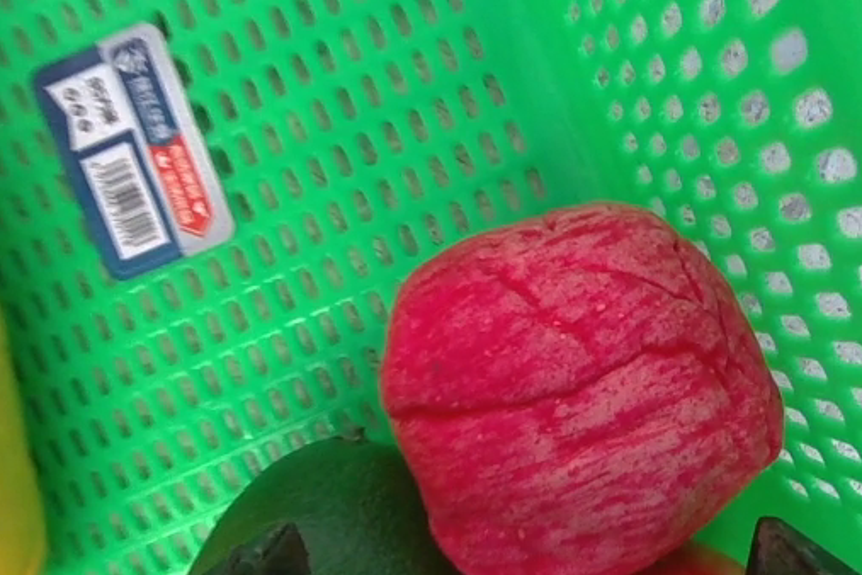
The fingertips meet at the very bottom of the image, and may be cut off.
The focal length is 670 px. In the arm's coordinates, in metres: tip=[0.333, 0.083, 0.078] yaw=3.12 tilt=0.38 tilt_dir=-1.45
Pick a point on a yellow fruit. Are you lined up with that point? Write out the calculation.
Yellow fruit: at (2, 504)
Spot straight below the gripper: (528, 545)
Gap right in the image ~ -0.119 m
Gap up in the image ~ -0.012 m (as if seen from straight overhead; perspective puts the point's pixel above the landing spot)
Image right, in the arm's axes = (cos(yaw), sin(yaw)) = (cos(3.12), sin(3.12)) = (-1.000, 0.022)
Image up, in the arm's axes = (-sin(yaw), cos(yaw)) = (-0.022, -1.000)
Move = gap right * image right + gap up * image up = -0.119 * (-1.000, 0.022) + (-0.012) * (-0.022, -1.000) = (0.119, 0.009) m
Goal = tip + move = (0.333, 0.083) + (0.119, 0.009) = (0.452, 0.092) m
Length of the move = sqrt(0.119**2 + 0.009**2) = 0.119 m
Lined up (within 0.02 m)? 0.119 >= 0.02, so no
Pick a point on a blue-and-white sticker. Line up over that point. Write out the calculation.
Blue-and-white sticker: at (116, 108)
Spot straight below the gripper: (528, 545)
Gap right in the image ~ -0.102 m
Gap up in the image ~ 0.080 m
Image right, in the arm's axes = (cos(yaw), sin(yaw)) = (cos(3.12), sin(3.12)) = (-1.000, 0.022)
Image up, in the arm's axes = (-sin(yaw), cos(yaw)) = (-0.022, -1.000)
Move = gap right * image right + gap up * image up = -0.102 * (-1.000, 0.022) + 0.080 * (-0.022, -1.000) = (0.100, -0.082) m
Goal = tip + move = (0.333, 0.083) + (0.100, -0.082) = (0.433, 0.001) m
Length of the move = sqrt(0.100**2 + (-0.082)**2) = 0.129 m
Lined up already (within 0.02 m)? 0.129 >= 0.02, so no
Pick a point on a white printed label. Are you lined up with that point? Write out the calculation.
White printed label: at (116, 176)
Spot straight below the gripper: (528, 545)
Gap right in the image ~ -0.103 m
Gap up in the image ~ 0.064 m
Image right, in the arm's axes = (cos(yaw), sin(yaw)) = (cos(3.12), sin(3.12)) = (-1.000, 0.022)
Image up, in the arm's axes = (-sin(yaw), cos(yaw)) = (-0.022, -1.000)
Move = gap right * image right + gap up * image up = -0.103 * (-1.000, 0.022) + 0.064 * (-0.022, -1.000) = (0.102, -0.066) m
Goal = tip + move = (0.333, 0.083) + (0.102, -0.066) = (0.435, 0.017) m
Length of the move = sqrt(0.102**2 + (-0.066)**2) = 0.121 m
Lined up (within 0.02 m)? 0.121 >= 0.02, so no
